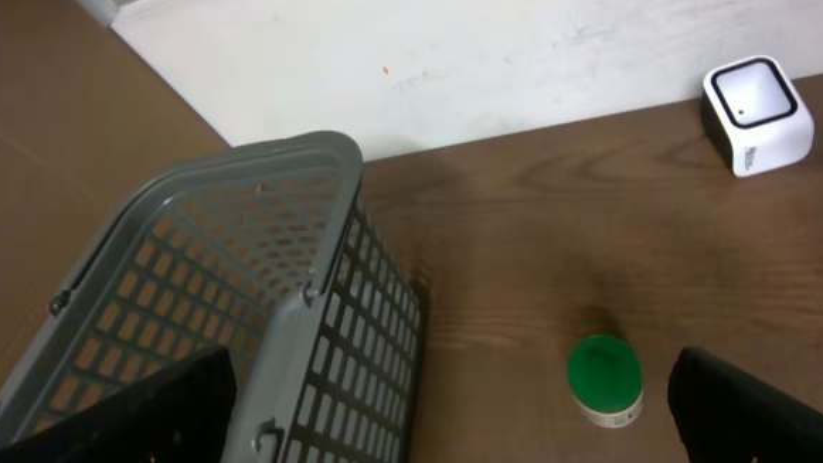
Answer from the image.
1. In the wrist camera image, does the ribbed green cap at [604, 364] need to be moved right or left to be at the white barcode scanner?
Right
2. Would the robot find the ribbed green cap at [604, 364] too wide for its fingers, which open to 1 in?
Yes
3. Tell me whether the white barcode scanner needs to go down or up in the image to reach the ribbed green cap at [604, 364].
Down
